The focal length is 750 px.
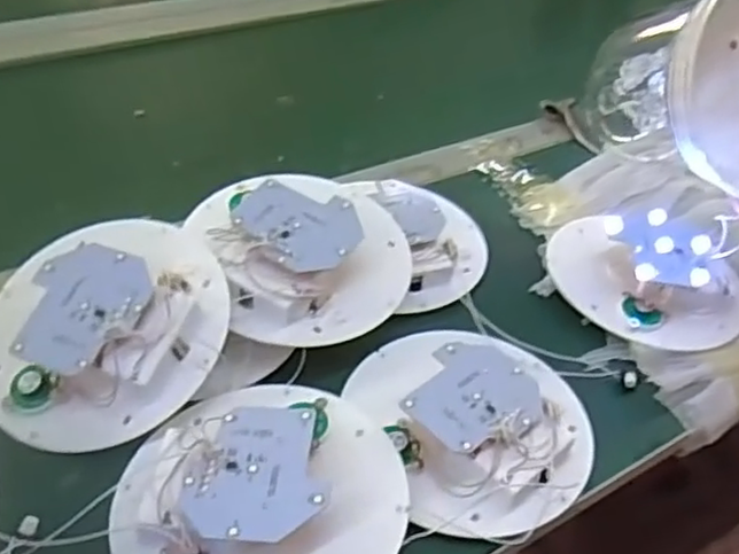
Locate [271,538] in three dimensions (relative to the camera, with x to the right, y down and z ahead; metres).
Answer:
(-0.046, 0.124, 0.350)

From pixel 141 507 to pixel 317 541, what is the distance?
0.09m

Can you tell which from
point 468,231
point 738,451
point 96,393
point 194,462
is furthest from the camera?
point 738,451

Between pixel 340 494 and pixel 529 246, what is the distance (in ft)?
0.91

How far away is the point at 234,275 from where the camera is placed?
1.519 ft

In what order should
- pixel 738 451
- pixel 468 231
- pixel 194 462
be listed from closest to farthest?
pixel 194 462, pixel 468 231, pixel 738 451

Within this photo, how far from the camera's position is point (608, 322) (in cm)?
51.5

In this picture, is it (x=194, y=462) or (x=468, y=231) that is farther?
(x=468, y=231)

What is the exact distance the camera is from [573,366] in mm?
496

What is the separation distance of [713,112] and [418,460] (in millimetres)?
309

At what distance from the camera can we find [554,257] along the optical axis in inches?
22.32

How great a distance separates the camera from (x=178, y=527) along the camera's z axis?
14.33 inches

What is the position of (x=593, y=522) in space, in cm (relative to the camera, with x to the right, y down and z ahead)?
(19.6, 21.5, 63.7)

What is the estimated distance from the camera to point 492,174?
0.66 metres

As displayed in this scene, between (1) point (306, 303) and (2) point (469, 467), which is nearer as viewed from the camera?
(2) point (469, 467)

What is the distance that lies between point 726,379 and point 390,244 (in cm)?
24.3

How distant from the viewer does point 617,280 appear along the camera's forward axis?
54.4cm

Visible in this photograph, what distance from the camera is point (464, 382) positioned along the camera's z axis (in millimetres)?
439

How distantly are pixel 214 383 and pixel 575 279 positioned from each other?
0.27 metres

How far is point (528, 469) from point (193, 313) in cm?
21.0

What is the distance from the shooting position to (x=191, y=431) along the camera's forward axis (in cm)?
40.2

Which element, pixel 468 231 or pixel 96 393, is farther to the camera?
pixel 468 231

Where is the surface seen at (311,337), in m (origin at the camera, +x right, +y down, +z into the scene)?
(-0.036, 0.039, 0.470)
